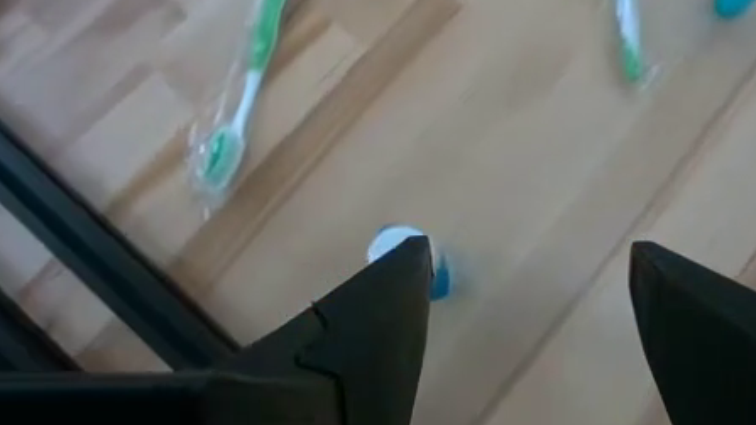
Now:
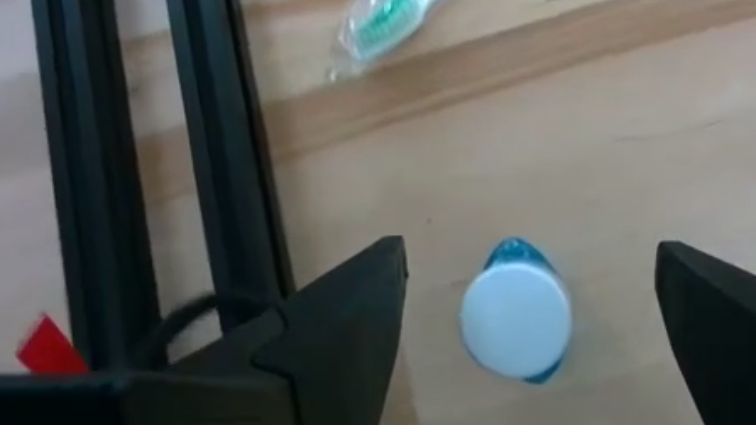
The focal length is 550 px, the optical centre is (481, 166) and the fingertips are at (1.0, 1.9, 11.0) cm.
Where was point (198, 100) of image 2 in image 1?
[115, 293]
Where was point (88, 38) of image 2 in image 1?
out of view
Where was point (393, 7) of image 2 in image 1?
[219, 145]
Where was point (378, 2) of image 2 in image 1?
[206, 148]
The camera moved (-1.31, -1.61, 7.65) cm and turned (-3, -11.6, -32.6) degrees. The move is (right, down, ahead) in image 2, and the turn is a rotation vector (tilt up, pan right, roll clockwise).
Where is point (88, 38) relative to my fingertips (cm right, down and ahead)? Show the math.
Same point in image 1: out of view, so can't triangulate
Depth by eye ≈ 20.7 cm
Right of the camera ≈ -15.0 cm
Down from the camera ≈ -4.9 cm
Offset = (right, down, depth) - fingertips = (-15.0, -4.9, 20.7) - (1.0, 1.9, 11.0) = (-16.0, -6.8, 9.7) cm
Between the fingers? no
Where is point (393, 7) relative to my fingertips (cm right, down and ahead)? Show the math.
Same point in image 1: (219, 145)
Lens distortion: small, but the shift is too small to rely on once the turn is undone
Depth by eye ≈ 19.9 cm
Right of the camera = (x - centre x) × depth / focal length = (393 - 481) × 19.9 / 550 = -3.2 cm
Down from the camera = (y - centre y) × depth / focal length = (7 - 166) × 19.9 / 550 = -5.8 cm
Offset = (right, down, depth) - fingertips = (-3.2, -5.8, 19.9) - (1.0, 1.9, 11.0) = (-4.2, -7.7, 8.9) cm
Between the fingers? no
